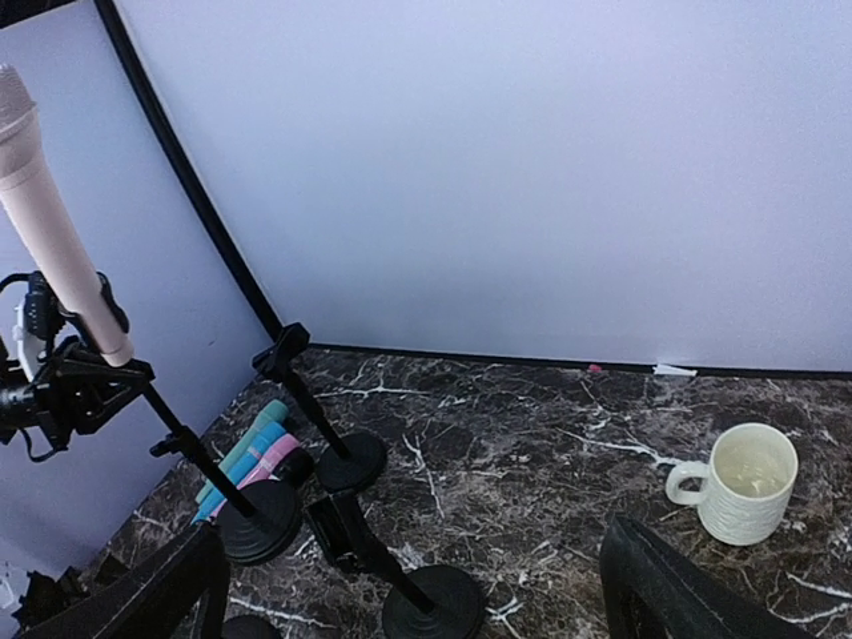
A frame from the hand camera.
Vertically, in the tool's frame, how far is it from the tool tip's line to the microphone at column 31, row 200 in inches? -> 2.6 up
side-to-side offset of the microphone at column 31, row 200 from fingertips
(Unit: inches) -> 8.6 left
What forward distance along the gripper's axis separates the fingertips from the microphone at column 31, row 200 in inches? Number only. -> 5.4
